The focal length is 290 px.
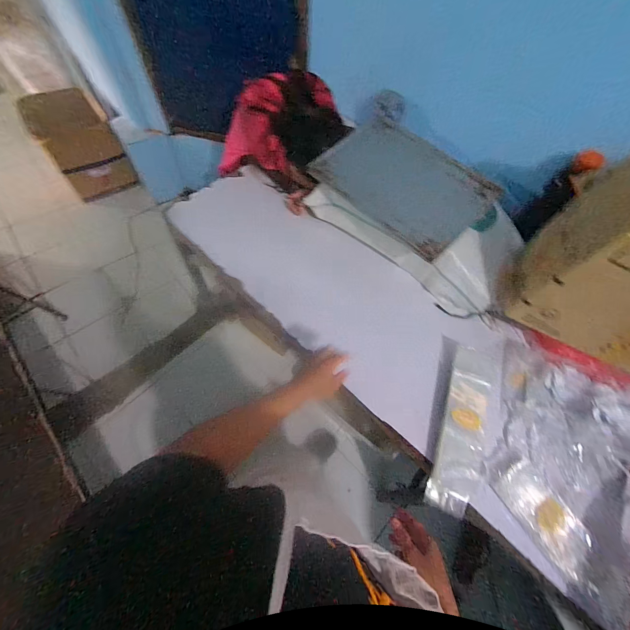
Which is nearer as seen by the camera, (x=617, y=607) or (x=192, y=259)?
(x=617, y=607)

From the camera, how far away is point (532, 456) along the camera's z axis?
0.68 m

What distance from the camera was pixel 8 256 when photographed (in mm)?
1613

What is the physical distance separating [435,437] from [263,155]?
1.03m

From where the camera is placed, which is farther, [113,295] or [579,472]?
[113,295]

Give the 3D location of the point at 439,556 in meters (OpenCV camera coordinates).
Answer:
(0.208, 0.406, 0.490)

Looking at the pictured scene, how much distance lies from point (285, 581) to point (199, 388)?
142.8 centimetres

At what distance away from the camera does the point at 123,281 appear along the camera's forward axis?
1824 mm

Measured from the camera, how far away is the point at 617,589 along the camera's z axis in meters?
0.55

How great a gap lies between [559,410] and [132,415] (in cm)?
160.3

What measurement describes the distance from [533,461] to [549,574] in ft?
0.67

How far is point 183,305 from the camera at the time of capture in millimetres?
1745

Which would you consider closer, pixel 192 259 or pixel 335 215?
pixel 335 215

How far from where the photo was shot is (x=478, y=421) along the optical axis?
0.70m

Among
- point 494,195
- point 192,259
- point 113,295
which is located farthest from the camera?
point 113,295

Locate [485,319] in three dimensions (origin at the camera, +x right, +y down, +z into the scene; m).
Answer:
(0.503, 0.015, 0.862)

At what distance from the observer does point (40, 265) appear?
67.23 inches

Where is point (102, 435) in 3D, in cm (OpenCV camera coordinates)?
(-91.9, 51.9, 126.5)

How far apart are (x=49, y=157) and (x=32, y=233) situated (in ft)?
1.64

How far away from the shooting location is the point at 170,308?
1736 mm

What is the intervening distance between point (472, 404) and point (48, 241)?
2.34 meters

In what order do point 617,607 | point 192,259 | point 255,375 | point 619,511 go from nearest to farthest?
point 617,607 → point 619,511 → point 192,259 → point 255,375

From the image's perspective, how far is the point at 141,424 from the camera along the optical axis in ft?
4.53
